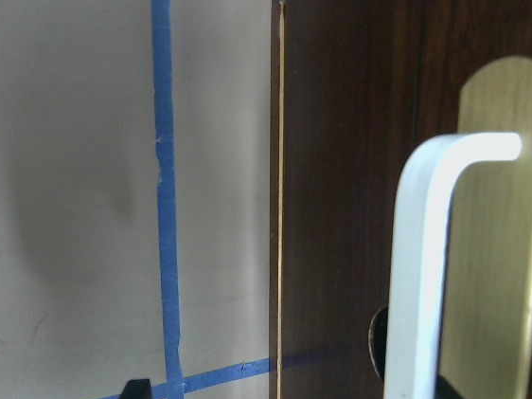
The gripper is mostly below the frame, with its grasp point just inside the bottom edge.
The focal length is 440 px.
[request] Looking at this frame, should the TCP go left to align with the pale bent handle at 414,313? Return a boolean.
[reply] False
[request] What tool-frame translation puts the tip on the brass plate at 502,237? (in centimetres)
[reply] Right by 5.9 centimeters, up by 5.9 centimeters, back by 3.0 centimeters.
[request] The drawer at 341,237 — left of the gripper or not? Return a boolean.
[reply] False
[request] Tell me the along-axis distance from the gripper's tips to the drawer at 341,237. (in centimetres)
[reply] 5.4 centimeters.
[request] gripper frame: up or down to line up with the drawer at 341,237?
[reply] Up.
